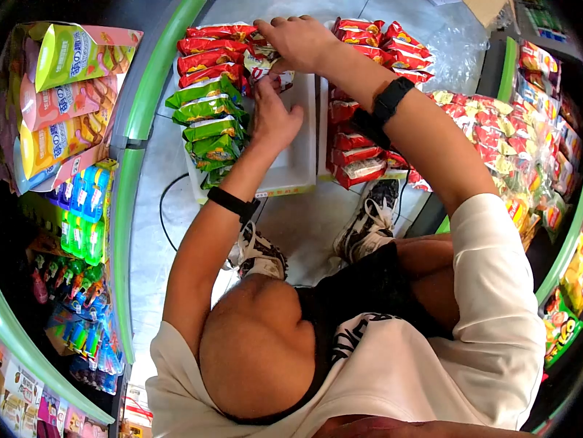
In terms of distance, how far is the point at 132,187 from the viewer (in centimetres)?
32.6

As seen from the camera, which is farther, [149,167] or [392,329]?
[149,167]

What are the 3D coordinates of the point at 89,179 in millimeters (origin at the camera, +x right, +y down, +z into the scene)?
(-292, -57, 222)

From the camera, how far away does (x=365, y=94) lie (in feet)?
0.754

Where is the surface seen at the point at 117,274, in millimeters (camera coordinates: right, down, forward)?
(-388, 127, 380)

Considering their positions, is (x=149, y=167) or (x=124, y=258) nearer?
(x=124, y=258)

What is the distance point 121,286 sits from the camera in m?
0.407

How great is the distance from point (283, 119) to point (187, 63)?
0.179m

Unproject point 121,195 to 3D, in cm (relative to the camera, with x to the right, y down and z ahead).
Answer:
(-29.8, -4.1, 31.0)

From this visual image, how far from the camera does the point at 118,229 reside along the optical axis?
0.339 metres

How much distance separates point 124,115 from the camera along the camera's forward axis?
0.237 meters

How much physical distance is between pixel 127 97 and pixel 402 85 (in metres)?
0.370

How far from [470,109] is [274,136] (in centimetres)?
51.2

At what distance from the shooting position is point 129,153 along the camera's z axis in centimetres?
28.0

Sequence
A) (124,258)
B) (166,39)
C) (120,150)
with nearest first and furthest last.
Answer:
(166,39), (120,150), (124,258)

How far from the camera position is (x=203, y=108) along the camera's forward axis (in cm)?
29.0

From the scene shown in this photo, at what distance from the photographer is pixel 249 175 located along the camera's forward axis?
0.330 metres

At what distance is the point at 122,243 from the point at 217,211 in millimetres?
260

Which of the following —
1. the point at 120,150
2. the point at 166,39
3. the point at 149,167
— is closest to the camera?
the point at 166,39

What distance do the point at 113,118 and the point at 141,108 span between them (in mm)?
50

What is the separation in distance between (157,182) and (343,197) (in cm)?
48.5

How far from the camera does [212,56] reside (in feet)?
0.822
